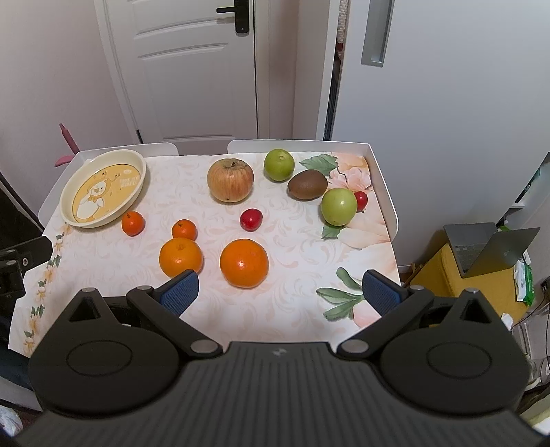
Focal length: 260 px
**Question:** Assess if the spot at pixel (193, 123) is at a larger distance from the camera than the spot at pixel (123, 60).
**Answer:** Yes

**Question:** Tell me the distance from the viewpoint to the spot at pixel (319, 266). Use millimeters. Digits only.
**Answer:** 343

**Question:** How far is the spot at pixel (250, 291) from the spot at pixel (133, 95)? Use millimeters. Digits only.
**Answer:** 1409

